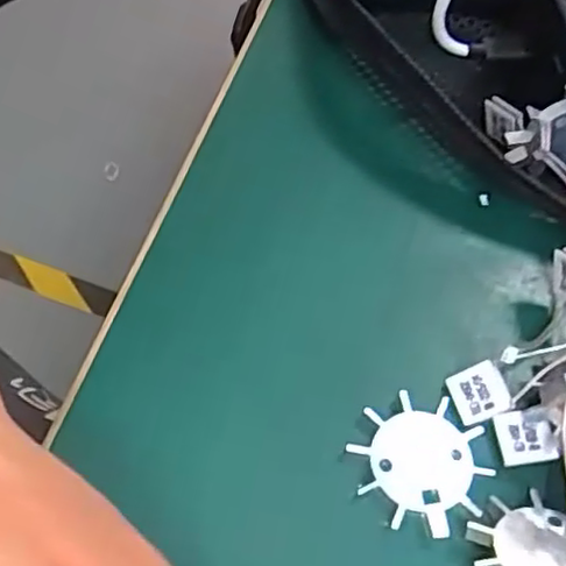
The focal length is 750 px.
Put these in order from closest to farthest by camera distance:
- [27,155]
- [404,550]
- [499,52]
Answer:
1. [404,550]
2. [499,52]
3. [27,155]

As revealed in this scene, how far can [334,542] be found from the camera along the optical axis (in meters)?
0.222

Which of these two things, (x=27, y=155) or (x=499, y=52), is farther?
(x=27, y=155)

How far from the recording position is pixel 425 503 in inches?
8.63

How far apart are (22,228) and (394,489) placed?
0.412 meters

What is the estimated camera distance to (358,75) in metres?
0.288

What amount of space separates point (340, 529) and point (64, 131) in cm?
34.9

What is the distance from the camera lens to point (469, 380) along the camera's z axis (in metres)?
0.234

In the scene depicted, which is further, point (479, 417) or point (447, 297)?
point (447, 297)

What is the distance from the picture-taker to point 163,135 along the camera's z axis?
1.554 feet

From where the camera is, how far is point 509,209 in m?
0.270

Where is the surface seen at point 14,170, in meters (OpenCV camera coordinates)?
(-0.189, -0.079, 0.513)

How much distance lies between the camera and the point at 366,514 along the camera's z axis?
0.726 feet

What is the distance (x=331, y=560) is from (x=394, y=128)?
0.504 ft

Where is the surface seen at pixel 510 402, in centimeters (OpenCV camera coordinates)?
(6.7, 3.5, 22.9)

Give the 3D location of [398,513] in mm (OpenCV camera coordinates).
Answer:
(32, 65, 217)

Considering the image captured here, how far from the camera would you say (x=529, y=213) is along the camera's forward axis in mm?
266

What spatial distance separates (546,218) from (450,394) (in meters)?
0.073

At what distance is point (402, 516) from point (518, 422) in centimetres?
4.6

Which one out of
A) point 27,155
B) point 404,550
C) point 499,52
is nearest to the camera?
point 404,550

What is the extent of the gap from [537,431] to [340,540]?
66 mm

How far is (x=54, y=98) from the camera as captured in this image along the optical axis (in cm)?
46.0

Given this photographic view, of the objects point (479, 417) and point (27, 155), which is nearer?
point (479, 417)
